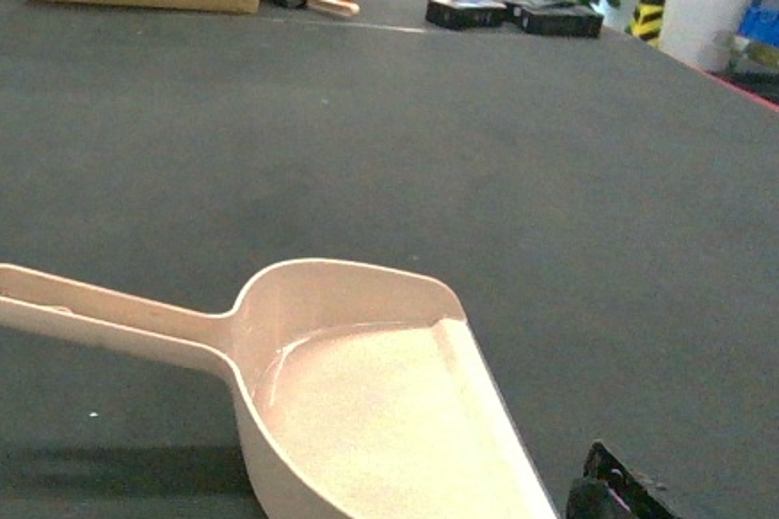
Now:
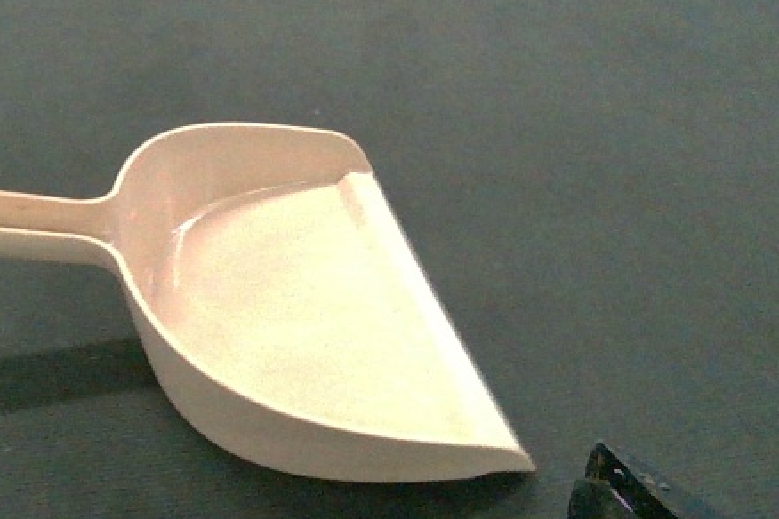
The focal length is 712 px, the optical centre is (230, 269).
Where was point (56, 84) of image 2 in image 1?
[177, 206]
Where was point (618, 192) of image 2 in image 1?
[711, 368]
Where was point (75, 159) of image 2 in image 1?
[190, 275]
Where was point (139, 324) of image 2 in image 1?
[243, 431]
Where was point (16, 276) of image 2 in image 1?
[130, 375]
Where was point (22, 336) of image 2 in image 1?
[131, 430]
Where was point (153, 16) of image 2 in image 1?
[269, 155]
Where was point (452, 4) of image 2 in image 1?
[550, 170]
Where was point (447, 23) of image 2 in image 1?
[545, 188]
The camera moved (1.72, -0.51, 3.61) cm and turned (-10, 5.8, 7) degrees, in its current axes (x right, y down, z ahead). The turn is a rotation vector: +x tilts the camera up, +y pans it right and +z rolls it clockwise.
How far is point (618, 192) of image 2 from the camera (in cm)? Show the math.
In image 1: (711, 368)
Lens distortion: small
With the camera's turn undone = (711, 368) rotated by (10, -5.8, -7) degrees = (612, 190)
Disparity in x = 612 - 618 = -6 px, too small to triangulate
Depth: about 44.6 cm
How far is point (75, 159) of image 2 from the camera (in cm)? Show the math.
In image 1: (190, 275)
Lens distortion: small
With the camera's turn undone = (190, 275) rotated by (10, -5.8, -7) degrees = (109, 159)
Disparity in x = 109 - 75 = 34 px
Pixels from centre = 109 - 230 = -121 px
Depth = (focal length * move right - pixels from centre * move ahead) / disparity = (712 * 1.72 - (-121) * 3.61) / 34 = (1224.64 - (-436.81)) / 34 = 1661.45 / 34 = 48.9 cm
